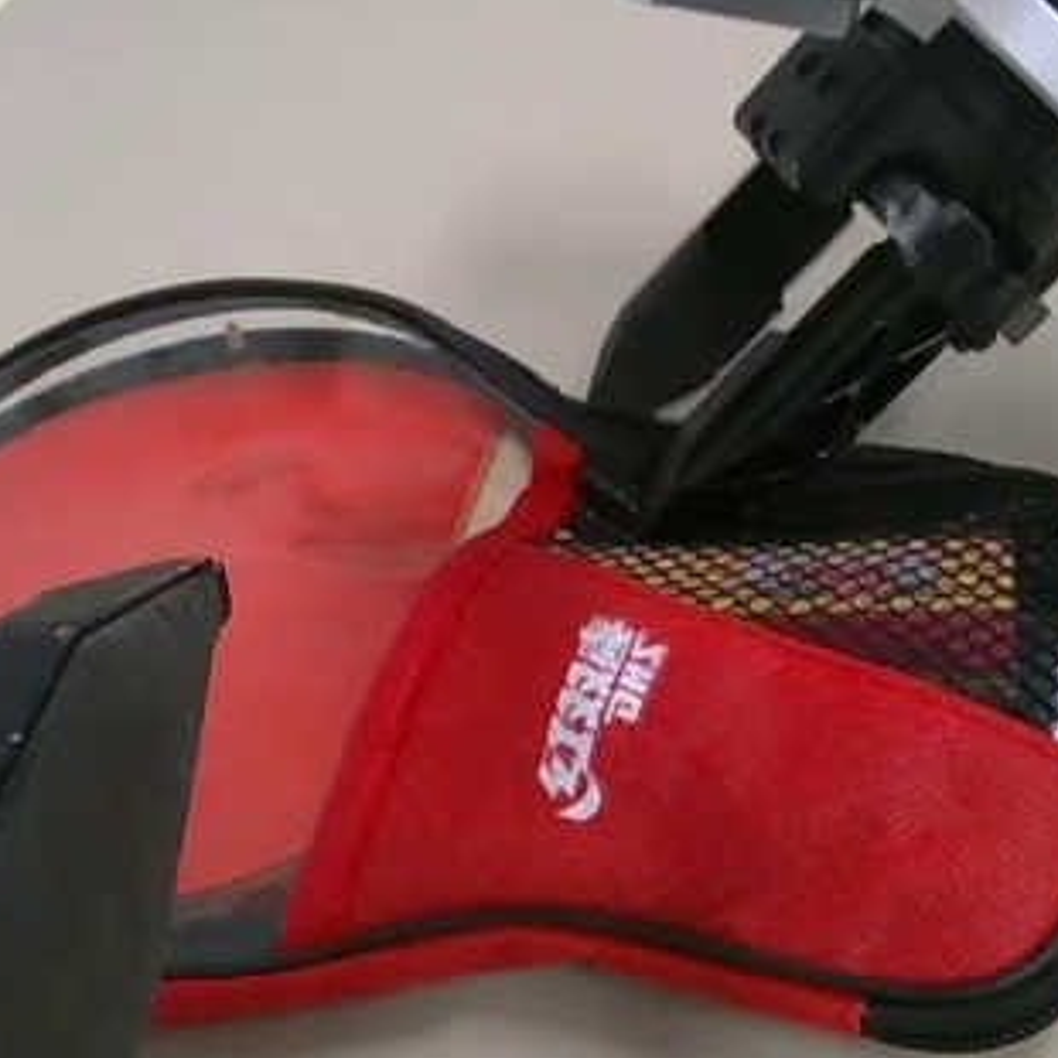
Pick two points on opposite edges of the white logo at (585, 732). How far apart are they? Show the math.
Real size ≈ 3.2 cm
Edges: (557, 799), (631, 627)
Size in pixels = sqrt((631 - 557)^2 + (799 - 627)^2) = 187 px
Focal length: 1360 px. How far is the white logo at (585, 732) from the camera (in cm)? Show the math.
Depth = focal length * real size / size in pixels = 1360 * 3.2 / 187 = 23.3 cm
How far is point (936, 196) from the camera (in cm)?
22.1
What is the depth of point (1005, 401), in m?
0.280
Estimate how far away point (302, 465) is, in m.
0.306
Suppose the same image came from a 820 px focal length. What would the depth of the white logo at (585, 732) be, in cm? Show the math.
Depth = focal length * real size / size in pixels = 820 * 3.2 / 187 = 14.0 cm
